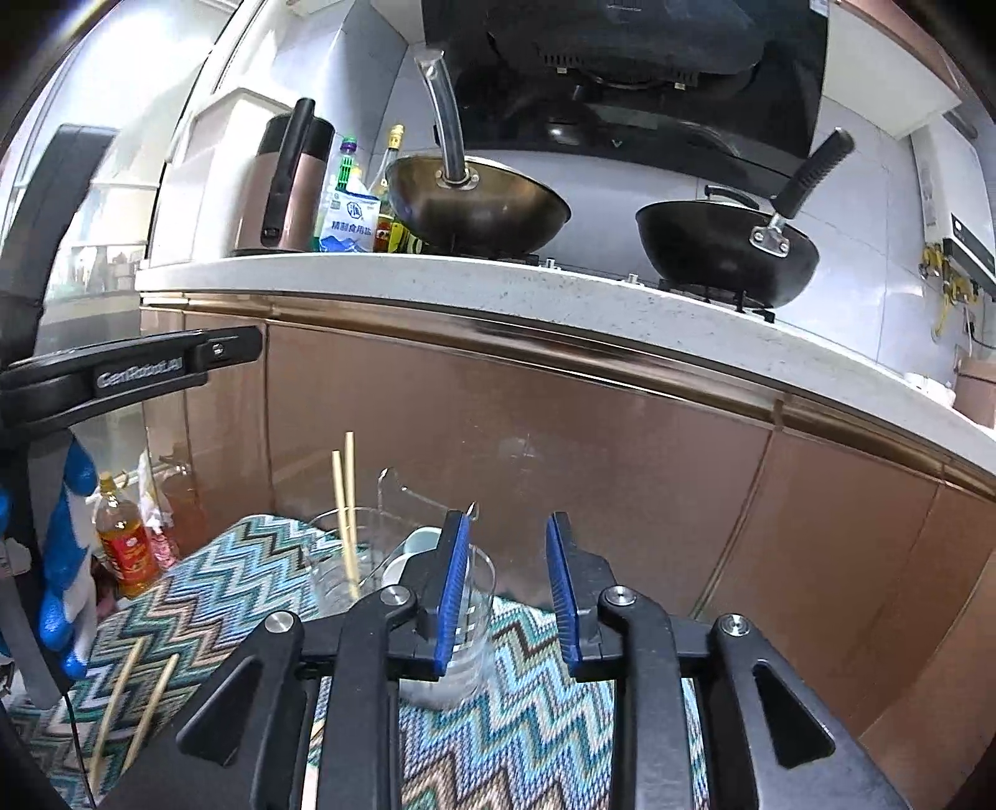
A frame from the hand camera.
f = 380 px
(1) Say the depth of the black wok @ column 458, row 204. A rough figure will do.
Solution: ~0.49 m
